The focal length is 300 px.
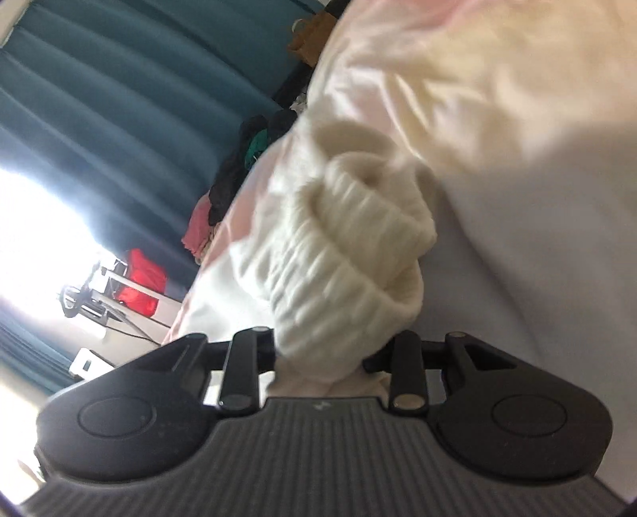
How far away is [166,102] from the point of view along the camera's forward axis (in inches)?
45.80

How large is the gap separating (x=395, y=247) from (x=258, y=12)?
169.0 cm

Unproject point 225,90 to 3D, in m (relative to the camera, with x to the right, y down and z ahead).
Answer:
(-0.494, -0.796, 1.249)

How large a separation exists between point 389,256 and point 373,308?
0.059 feet

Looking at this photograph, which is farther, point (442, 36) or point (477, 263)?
point (442, 36)

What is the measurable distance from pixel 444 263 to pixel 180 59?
1550 mm

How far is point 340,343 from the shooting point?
9.2 cm

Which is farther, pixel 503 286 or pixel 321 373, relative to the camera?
pixel 503 286

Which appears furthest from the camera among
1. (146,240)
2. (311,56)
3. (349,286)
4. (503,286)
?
(146,240)

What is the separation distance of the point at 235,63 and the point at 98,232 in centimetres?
113.2

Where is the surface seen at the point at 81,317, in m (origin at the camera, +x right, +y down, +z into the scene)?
(-1.608, 0.439, 1.418)

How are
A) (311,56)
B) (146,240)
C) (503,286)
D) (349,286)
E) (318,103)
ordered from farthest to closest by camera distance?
1. (146,240)
2. (311,56)
3. (318,103)
4. (503,286)
5. (349,286)

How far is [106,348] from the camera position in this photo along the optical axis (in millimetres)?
1510

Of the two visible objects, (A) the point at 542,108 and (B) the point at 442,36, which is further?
(B) the point at 442,36

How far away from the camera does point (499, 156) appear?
16.7 cm

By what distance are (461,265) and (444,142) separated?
105mm

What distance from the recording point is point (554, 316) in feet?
0.353

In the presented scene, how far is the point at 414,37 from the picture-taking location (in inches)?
11.75

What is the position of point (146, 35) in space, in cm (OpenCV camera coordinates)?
(-90.2, -108.7, 97.9)

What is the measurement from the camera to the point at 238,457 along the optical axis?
0.042 meters

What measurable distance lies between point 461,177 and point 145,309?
1248 millimetres

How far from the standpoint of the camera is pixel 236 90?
4.149ft

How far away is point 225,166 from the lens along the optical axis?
1.317 meters
